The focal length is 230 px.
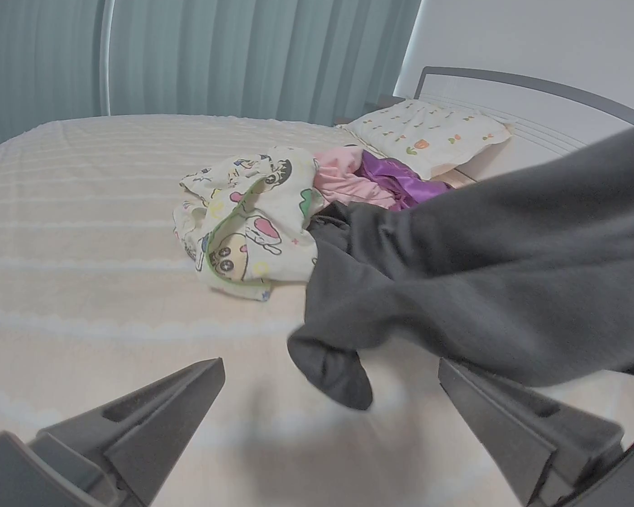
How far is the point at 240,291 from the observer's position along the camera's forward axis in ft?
0.650

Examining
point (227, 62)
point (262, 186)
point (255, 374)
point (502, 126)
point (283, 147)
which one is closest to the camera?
point (255, 374)

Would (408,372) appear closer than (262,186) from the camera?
Yes

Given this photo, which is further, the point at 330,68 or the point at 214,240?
the point at 330,68

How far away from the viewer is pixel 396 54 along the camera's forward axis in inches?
45.64

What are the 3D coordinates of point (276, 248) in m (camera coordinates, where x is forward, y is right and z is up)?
(0.213, -0.037, 0.004)

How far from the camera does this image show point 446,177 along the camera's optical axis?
72.0 cm

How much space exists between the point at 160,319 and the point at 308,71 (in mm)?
1504

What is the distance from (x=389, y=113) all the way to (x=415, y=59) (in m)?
0.537

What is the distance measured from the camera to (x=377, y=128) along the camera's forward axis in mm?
899

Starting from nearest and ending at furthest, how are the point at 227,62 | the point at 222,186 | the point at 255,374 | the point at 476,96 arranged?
the point at 255,374 < the point at 222,186 < the point at 476,96 < the point at 227,62

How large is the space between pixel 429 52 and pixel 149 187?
1462mm

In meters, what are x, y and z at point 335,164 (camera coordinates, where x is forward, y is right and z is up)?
(0.313, 0.025, 0.123)

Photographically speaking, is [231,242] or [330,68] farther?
[330,68]

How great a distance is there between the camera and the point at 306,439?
0.126 meters

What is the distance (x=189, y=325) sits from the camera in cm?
17.4

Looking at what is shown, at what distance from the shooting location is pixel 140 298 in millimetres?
180

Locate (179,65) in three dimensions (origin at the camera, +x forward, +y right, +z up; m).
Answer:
(0.979, -0.786, 1.040)

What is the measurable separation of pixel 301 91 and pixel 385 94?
562mm

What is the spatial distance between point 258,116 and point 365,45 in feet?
2.643

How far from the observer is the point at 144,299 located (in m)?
0.180

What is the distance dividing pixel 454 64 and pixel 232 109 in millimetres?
1218

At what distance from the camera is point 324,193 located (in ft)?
1.062
